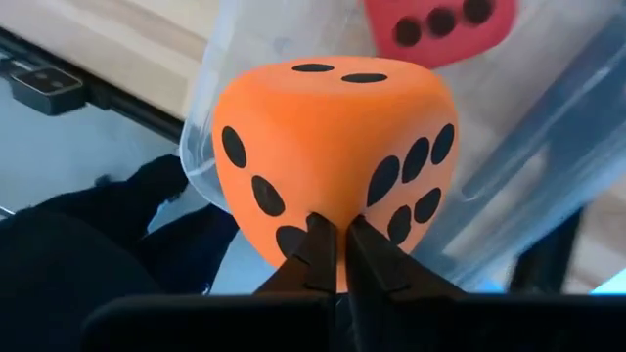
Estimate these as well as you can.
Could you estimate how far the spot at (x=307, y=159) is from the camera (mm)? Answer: Depth: 101 mm.
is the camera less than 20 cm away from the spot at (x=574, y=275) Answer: No
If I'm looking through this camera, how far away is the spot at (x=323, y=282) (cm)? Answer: Its depth is about 6.3 cm.
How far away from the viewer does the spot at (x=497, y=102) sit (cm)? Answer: I'd estimate 27.0 cm.
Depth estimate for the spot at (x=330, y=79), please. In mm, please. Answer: 125 mm or so.
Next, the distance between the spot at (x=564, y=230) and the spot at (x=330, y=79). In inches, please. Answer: About 12.1 in apart.
